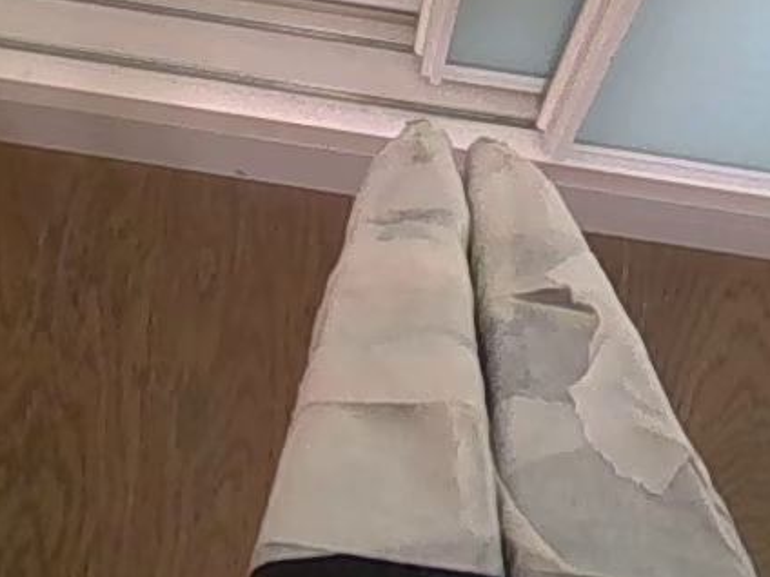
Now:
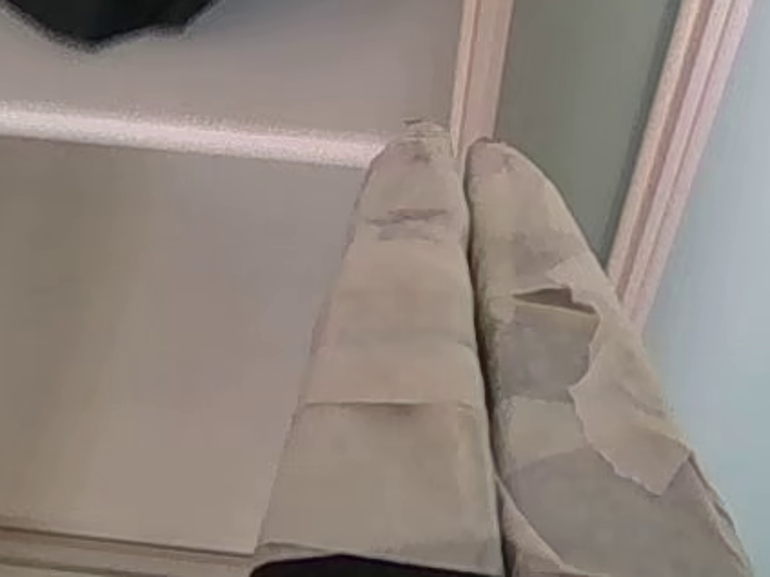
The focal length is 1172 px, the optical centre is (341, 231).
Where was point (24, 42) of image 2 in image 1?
out of view
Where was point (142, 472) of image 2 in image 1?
out of view
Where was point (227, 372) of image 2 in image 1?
out of view
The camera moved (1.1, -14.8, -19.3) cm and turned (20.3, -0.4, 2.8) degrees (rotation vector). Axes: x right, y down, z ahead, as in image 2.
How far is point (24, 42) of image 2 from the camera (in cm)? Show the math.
Match in image 1: out of view, so can't triangulate
Depth by eye ≈ 65.2 cm
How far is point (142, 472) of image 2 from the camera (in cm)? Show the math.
Match in image 1: out of view, so can't triangulate
Depth by eye ≈ 99.8 cm
